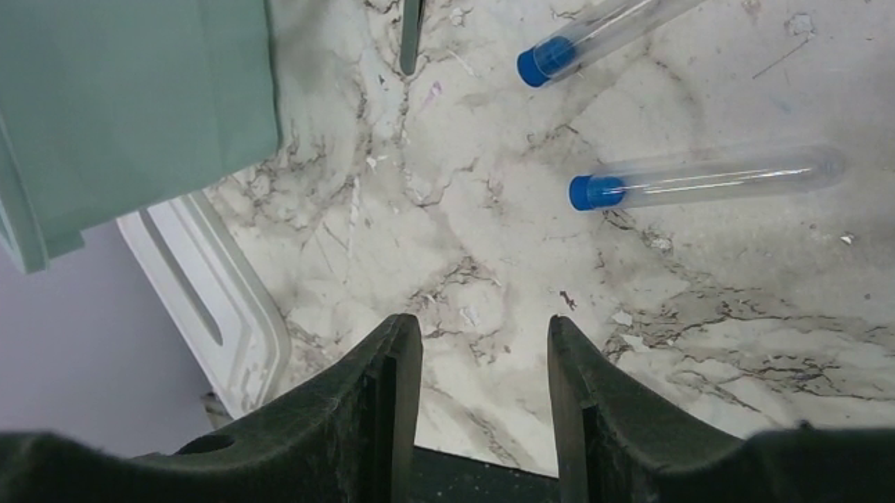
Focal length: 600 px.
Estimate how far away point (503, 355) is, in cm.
29.1
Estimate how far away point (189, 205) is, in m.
0.497
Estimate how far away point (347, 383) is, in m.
0.099
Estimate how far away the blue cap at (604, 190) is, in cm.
20.7
